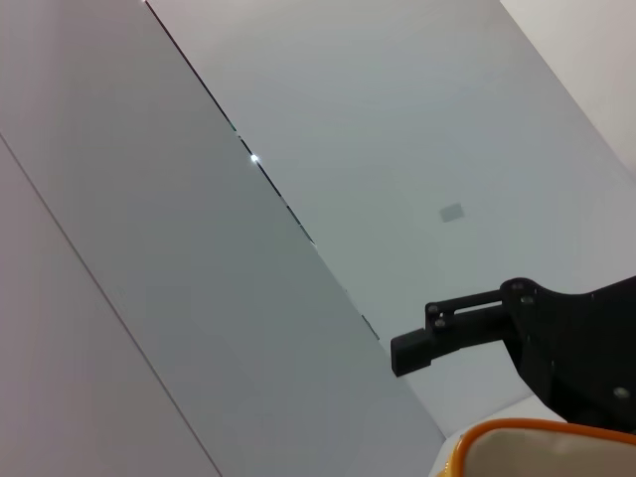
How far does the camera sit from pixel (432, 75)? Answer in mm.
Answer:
Around 807mm.
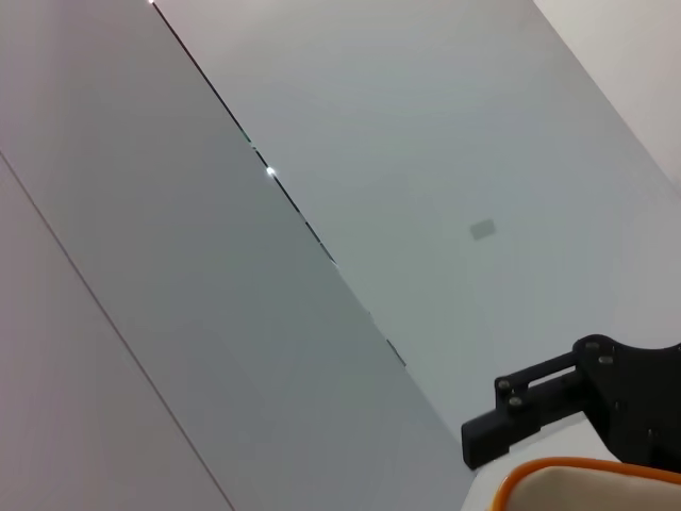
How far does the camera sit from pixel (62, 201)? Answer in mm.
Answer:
Around 589mm.
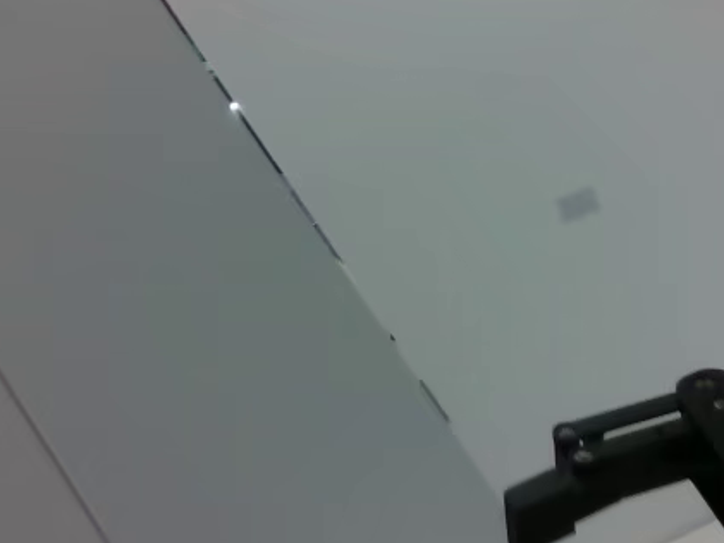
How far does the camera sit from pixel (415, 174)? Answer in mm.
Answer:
Around 882mm.
